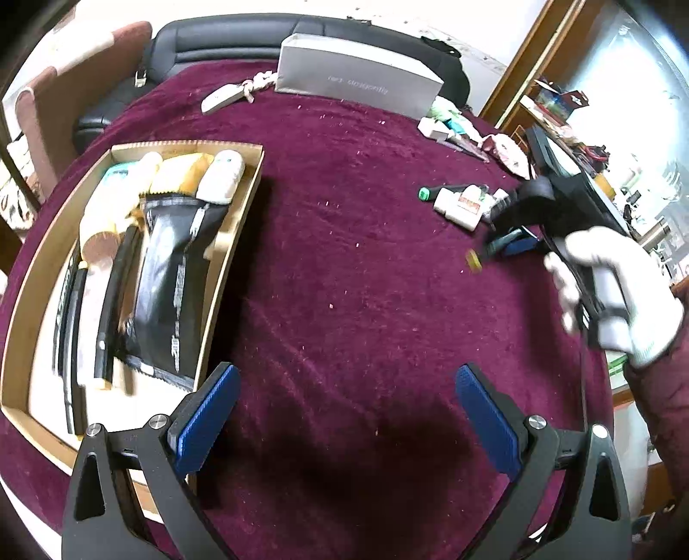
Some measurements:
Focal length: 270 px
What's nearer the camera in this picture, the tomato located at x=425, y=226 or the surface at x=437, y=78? can't see any tomato
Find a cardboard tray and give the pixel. x=235, y=241
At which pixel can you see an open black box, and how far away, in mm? no open black box in this image
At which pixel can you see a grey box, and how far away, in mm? x=358, y=86, 355 mm
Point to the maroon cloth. x=366, y=280
